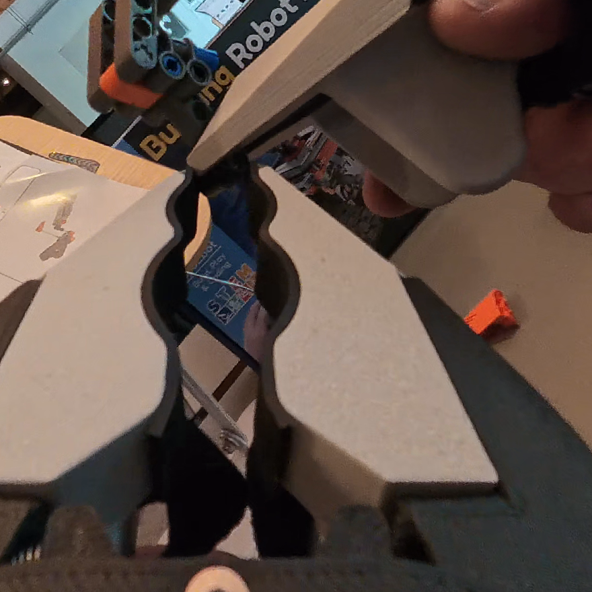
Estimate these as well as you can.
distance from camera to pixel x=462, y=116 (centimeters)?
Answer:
It's roughly 12.8cm from the lens.
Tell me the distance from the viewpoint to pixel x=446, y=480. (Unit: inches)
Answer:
Pixel x=446, y=480 sits about 2.7in away.
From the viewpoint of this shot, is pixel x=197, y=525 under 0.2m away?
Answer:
yes
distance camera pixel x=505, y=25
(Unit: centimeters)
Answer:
I'd say 11.2cm.
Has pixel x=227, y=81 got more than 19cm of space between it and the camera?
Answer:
yes
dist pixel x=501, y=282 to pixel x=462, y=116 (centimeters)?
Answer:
About 25.3cm apart.
